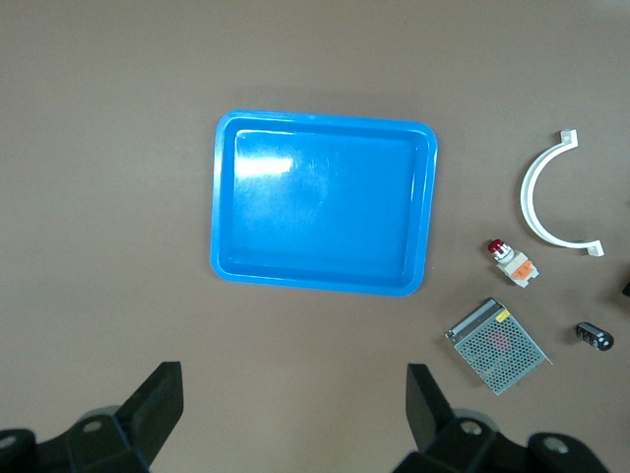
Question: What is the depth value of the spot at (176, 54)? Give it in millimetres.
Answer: around 591 millimetres

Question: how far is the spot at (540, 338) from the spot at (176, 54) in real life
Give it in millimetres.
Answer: around 742 millimetres

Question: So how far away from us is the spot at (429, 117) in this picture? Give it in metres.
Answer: around 0.587 metres

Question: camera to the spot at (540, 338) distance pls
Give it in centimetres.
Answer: around 62.4 centimetres

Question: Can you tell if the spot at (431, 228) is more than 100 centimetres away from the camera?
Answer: no

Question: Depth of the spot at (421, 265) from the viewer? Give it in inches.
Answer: around 23.1 inches

